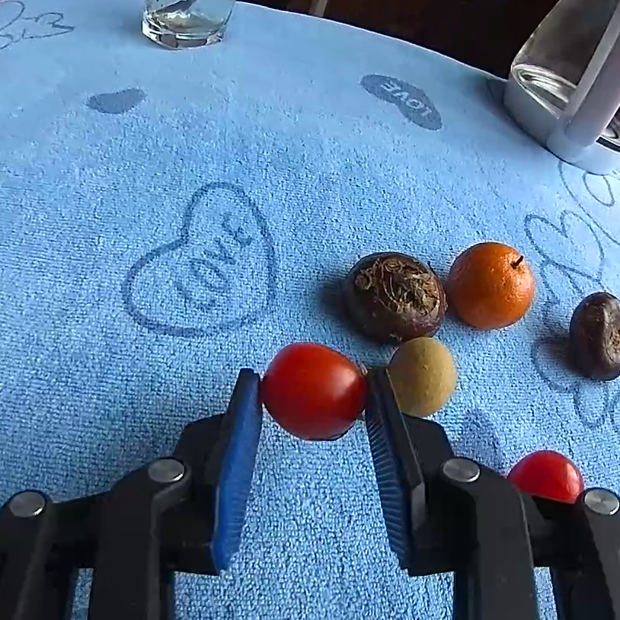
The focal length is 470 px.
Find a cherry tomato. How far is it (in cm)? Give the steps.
Position in the image: (315, 386)
Opposite edges: (270, 362), (355, 419)
Apparent span = √((355 - 270)² + (419 - 362)²) = 102 px
Actual span ≈ 2.7 cm
Distance from the camera = focal length · actual span / apparent span = 470 · 2.7 / 102 = 12.4 cm
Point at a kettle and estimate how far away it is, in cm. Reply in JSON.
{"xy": [586, 84], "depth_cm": 30.9}
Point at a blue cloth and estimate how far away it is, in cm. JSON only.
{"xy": [23, 249], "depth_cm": 15.6}
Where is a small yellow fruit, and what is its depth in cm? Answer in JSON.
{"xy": [421, 369], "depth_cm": 15.1}
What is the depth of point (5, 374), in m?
0.124
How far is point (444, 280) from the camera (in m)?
0.213
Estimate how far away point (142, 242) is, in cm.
17.7
